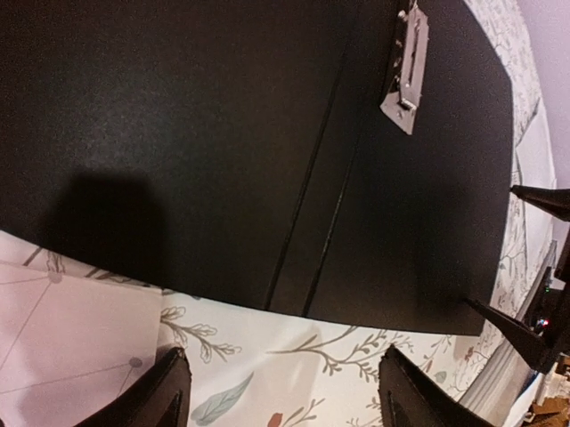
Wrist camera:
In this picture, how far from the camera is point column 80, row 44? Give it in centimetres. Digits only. 7.1
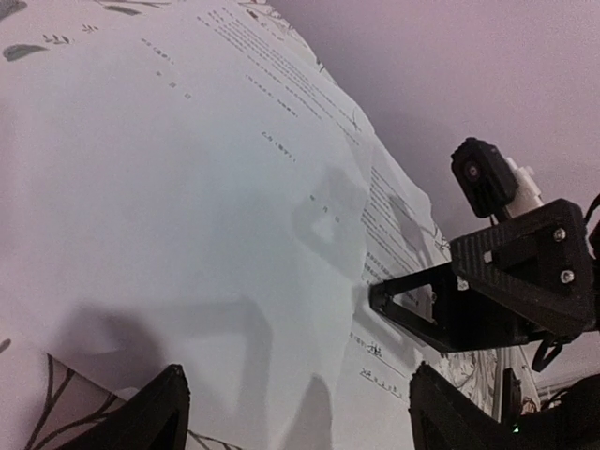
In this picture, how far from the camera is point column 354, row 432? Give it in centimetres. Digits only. 13.8
